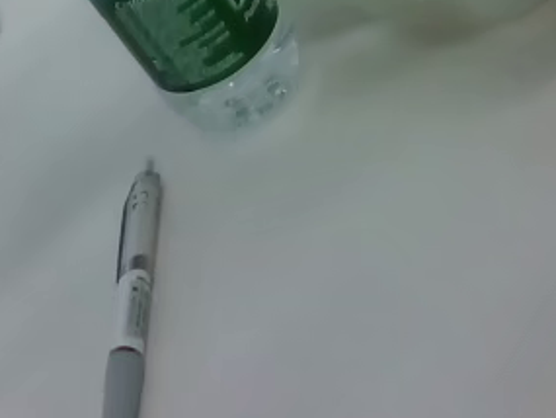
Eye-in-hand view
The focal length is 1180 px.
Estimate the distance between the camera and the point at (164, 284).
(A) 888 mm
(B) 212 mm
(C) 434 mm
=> C
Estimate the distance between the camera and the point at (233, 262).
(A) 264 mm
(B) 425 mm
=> B
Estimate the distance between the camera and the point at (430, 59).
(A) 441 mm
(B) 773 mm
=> A
